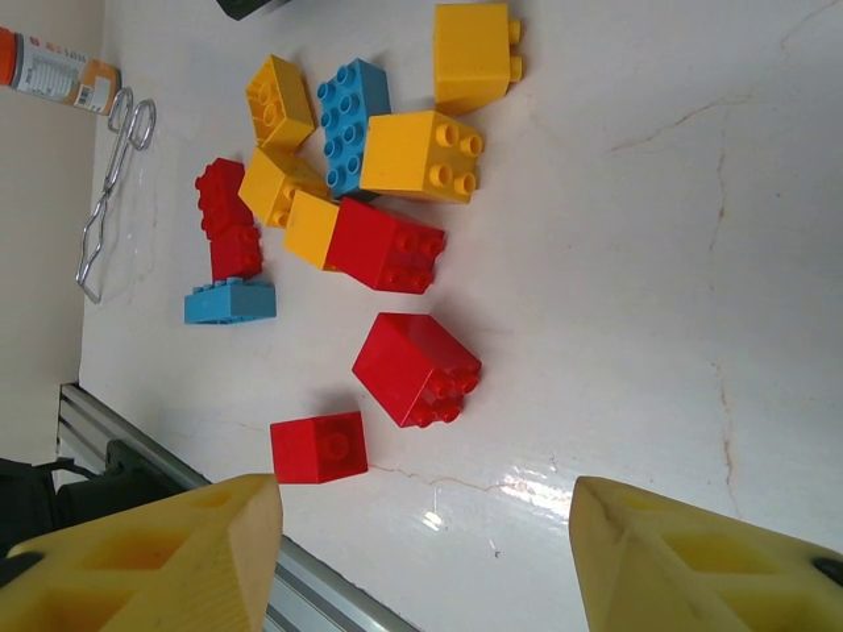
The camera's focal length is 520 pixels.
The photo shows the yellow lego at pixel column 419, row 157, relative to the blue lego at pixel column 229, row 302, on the right.
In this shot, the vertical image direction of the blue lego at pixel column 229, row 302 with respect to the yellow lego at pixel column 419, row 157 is down.
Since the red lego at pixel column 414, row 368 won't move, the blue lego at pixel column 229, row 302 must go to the right in the image to meet it.
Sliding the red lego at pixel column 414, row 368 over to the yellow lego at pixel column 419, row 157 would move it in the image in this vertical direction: up.
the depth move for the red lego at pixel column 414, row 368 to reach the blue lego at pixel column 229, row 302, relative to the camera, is farther
